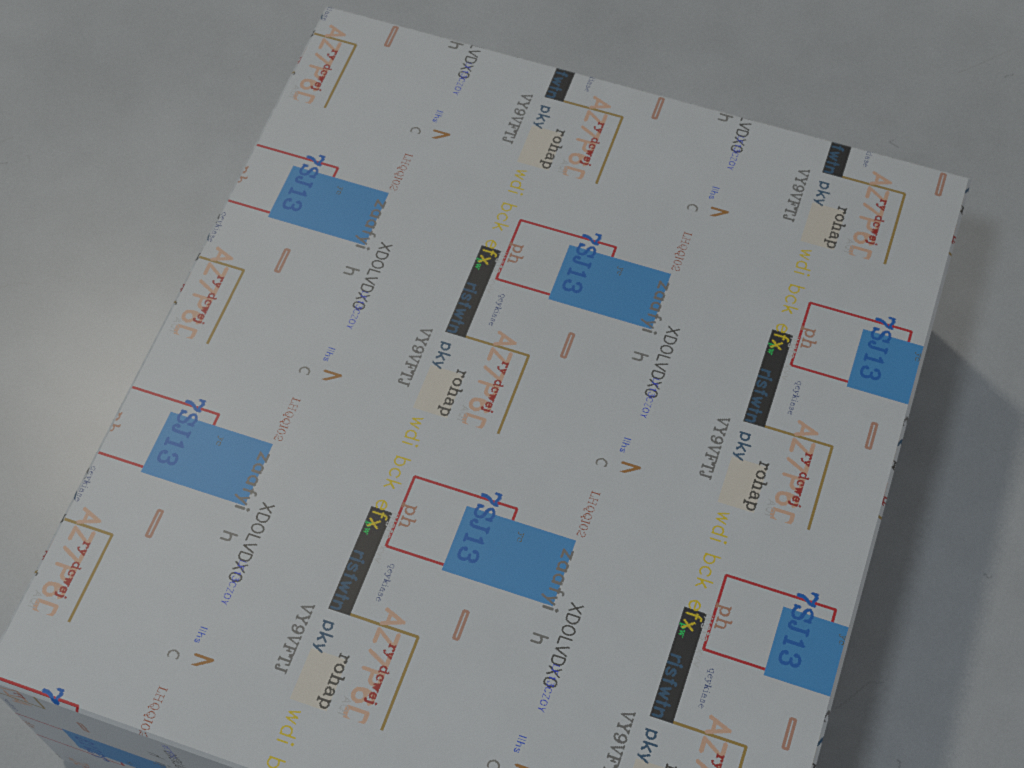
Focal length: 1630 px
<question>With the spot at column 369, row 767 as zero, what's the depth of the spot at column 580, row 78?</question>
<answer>76 mm behind.</answer>
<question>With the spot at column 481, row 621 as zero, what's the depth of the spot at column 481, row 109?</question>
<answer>59 mm behind.</answer>
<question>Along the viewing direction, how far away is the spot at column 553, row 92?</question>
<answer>Approximately 385 mm.</answer>
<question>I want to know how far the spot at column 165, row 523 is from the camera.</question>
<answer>335 mm or so.</answer>
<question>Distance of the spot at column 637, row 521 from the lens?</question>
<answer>Roughly 334 mm.</answer>
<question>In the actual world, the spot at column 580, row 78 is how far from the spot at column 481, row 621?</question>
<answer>It's about 137 mm.</answer>
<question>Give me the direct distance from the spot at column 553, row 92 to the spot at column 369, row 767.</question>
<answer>164 mm</answer>
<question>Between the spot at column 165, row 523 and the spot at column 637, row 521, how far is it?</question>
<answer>Somewhere around 97 mm.</answer>
